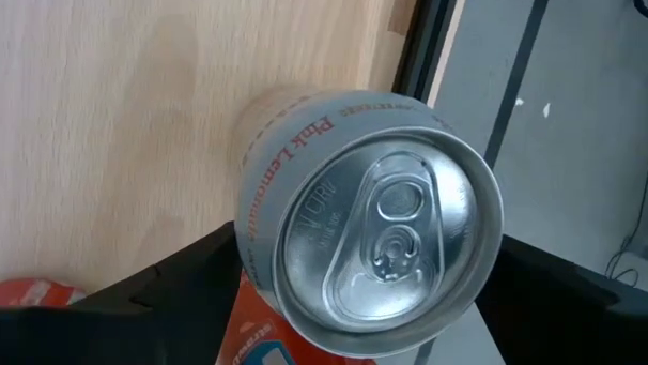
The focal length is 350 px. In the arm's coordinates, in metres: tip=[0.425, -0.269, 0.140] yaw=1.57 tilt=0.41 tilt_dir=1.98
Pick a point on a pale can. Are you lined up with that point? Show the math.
Pale can: at (357, 226)
Going straight down, the gripper lands at: (357, 233)
Offset right in the image ≈ -0.015 m
Offset up in the image ≈ 0.014 m
Image right, in the arm's axes = (cos(yaw), sin(yaw)) = (cos(1.57), sin(1.57)) = (0.001, 1.000)
Image up, in the arm's axes = (-sin(yaw), cos(yaw)) = (-1.000, 0.001)
Move = offset right × image right + offset up × image up = -0.015 × (0.001, 1.000) + 0.014 × (-1.000, 0.001) = (-0.014, -0.015) m
New position = tip + move = (0.425, -0.269) + (-0.014, -0.015) = (0.411, -0.284) m
Length of the move = √((-0.014)² + (-0.015)²) = 0.021 m
Lined up (within 0.02 m)? 0.021 ≥ 0.02, so no
